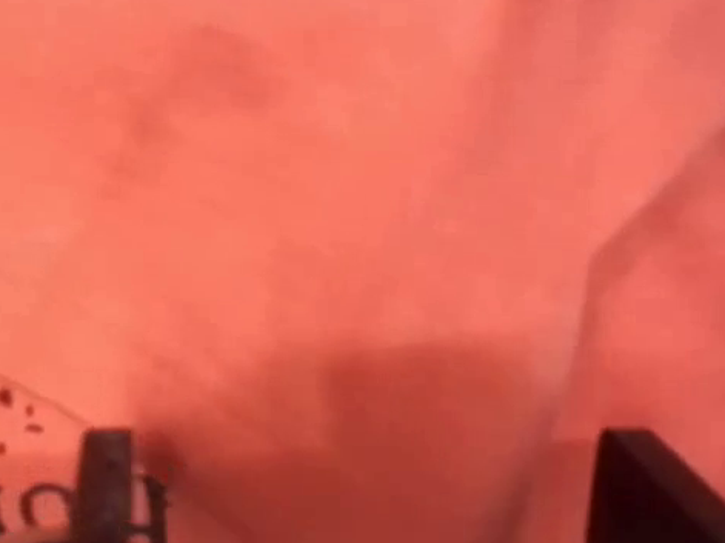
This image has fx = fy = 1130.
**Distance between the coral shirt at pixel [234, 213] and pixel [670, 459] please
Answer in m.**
0.073

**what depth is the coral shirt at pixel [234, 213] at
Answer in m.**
0.180

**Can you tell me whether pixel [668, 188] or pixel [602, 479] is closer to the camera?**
pixel [602, 479]

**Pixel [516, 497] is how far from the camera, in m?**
0.185

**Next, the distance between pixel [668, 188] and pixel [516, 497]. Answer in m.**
0.057

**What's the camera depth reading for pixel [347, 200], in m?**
0.180

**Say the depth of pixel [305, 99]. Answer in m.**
0.182

